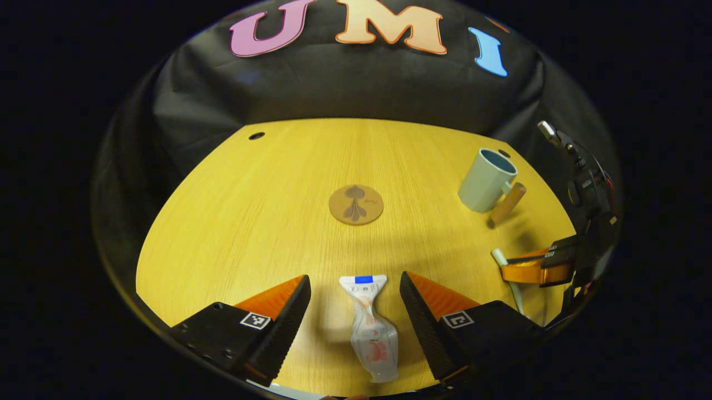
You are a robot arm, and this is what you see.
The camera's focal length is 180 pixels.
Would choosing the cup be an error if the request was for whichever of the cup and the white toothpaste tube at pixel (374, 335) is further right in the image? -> No.
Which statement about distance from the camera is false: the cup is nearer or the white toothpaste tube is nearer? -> The cup is nearer.
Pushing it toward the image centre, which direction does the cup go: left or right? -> Left.
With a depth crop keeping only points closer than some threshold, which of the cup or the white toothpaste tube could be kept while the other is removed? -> The white toothpaste tube.
